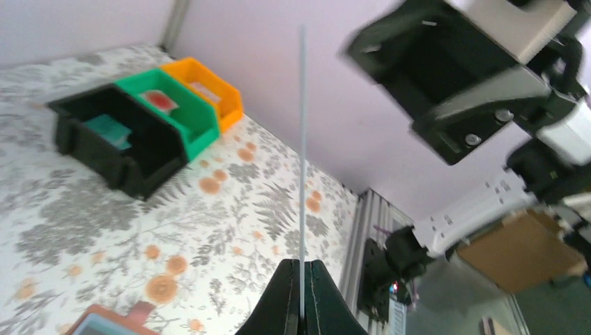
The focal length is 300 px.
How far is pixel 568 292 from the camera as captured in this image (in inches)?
113.52

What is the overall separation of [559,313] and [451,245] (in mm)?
2902

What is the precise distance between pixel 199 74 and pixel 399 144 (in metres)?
0.546

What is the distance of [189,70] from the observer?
0.703 metres

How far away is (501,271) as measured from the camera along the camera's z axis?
0.912 metres

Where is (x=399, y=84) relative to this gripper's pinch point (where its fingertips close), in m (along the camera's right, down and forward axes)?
(0.072, -0.093, 0.121)

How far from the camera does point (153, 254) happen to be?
1.421 ft

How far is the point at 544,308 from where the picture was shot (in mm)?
2387

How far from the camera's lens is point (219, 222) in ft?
1.750

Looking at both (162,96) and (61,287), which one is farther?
(162,96)

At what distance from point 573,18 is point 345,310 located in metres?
0.262

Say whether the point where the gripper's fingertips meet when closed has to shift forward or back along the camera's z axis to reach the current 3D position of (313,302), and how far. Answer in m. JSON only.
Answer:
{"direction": "back", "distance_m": 0.030}

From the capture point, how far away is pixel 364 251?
0.694 meters

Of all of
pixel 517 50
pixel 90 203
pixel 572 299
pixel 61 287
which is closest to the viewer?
pixel 517 50

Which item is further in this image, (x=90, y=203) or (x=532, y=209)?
(x=532, y=209)

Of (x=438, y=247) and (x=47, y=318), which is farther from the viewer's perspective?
(x=438, y=247)

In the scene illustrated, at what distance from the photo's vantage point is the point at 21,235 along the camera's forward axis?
36.1 centimetres

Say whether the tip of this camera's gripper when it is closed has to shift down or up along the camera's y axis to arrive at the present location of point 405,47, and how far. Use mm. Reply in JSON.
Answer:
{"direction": "up", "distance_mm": 113}

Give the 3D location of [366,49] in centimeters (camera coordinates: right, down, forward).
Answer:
(3.9, -6.6, 16.8)

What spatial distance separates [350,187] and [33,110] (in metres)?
0.758

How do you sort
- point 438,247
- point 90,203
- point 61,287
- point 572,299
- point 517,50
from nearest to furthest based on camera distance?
point 517,50 → point 61,287 → point 90,203 → point 438,247 → point 572,299

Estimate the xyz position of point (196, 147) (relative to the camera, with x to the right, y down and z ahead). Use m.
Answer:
(-0.191, -0.036, 0.571)

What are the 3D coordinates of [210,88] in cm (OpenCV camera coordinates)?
(-20.5, -18.6, 71.7)

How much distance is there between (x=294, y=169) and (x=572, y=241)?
78.3 centimetres

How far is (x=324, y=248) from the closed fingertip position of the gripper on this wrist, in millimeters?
561

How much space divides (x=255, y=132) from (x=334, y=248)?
355mm

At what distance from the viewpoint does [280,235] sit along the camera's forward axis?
592 mm
